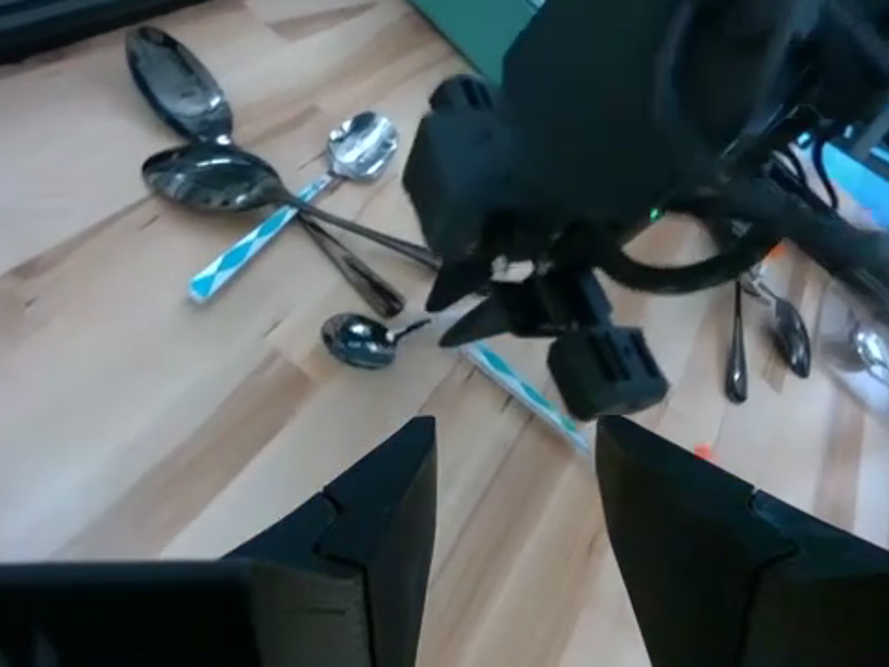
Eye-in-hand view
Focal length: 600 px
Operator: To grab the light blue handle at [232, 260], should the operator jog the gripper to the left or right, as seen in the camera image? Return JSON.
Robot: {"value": "left"}
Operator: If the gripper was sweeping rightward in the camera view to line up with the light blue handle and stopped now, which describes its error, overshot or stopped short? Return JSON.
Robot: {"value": "overshot"}
